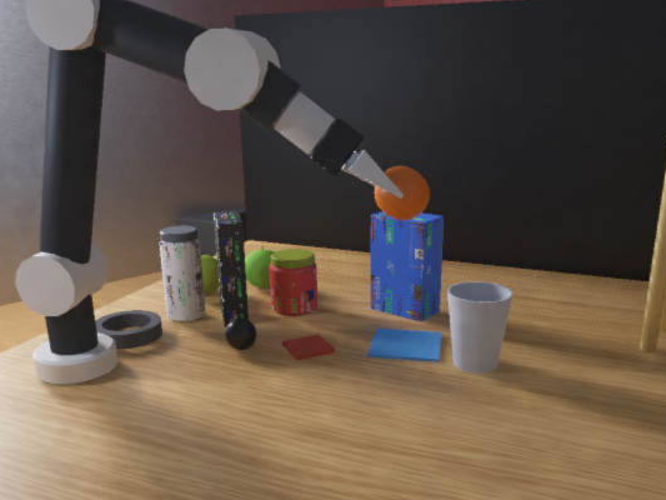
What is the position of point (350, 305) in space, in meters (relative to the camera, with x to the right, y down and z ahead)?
(0.031, 0.099, 1.173)

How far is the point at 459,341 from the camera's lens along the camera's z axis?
0.903 meters

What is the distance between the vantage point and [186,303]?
1.089 metres

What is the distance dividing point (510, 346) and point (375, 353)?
0.205 meters

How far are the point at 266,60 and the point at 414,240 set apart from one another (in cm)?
42.5

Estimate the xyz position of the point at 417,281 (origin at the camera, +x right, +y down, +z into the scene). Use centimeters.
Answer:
(13.8, 5.2, 107.8)

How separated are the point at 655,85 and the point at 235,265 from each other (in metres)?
0.803

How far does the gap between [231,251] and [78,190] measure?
278 mm

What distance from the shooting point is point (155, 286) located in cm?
129.1

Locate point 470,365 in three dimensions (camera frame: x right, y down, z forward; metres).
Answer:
(0.188, 0.158, 0.904)

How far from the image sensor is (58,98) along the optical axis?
799 millimetres

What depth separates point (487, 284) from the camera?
94.1 cm

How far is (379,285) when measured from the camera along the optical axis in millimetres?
1130

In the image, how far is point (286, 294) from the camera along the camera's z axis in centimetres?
111.1

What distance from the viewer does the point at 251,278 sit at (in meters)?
1.245

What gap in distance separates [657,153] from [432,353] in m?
0.611

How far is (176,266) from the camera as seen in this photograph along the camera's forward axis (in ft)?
3.514
